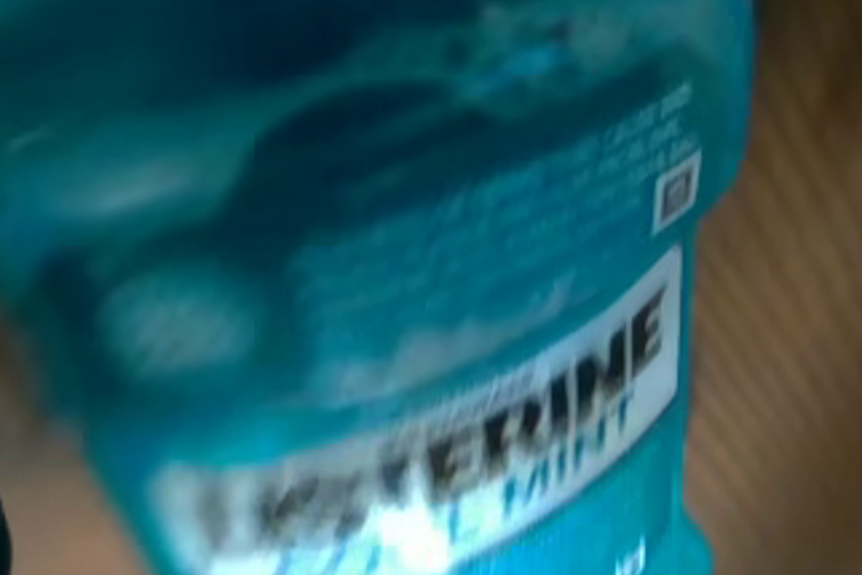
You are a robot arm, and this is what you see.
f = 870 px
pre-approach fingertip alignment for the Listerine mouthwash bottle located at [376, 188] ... left: 0.4 centimeters and up: 4.0 centimeters
